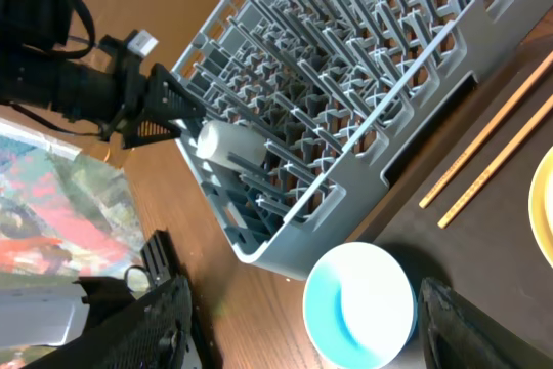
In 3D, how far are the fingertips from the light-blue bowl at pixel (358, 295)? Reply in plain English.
From the end effector fingertips to the light-blue bowl at pixel (358, 295) it is 29.3 centimeters.
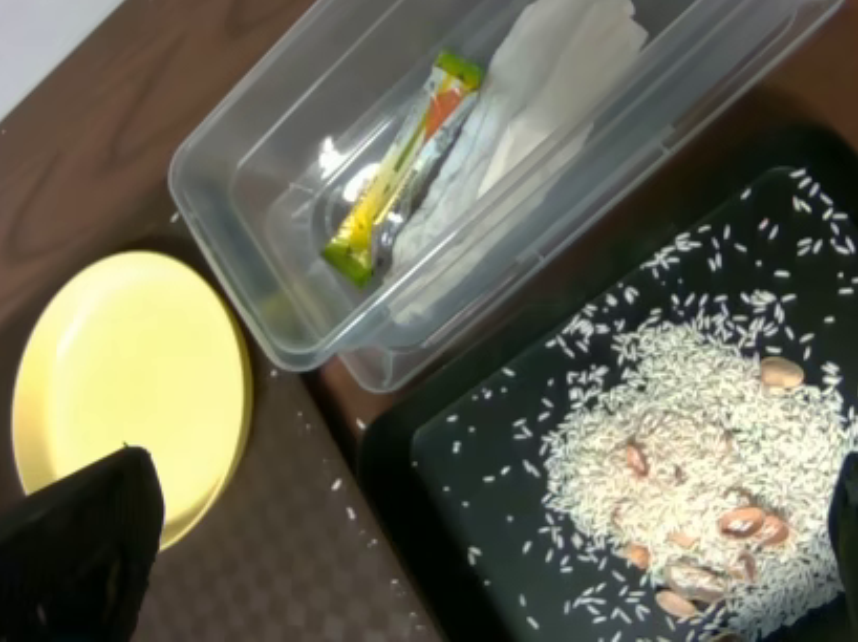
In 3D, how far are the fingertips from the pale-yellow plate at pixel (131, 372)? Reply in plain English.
From the end effector fingertips to the pale-yellow plate at pixel (131, 372) it is 41.4 centimeters.
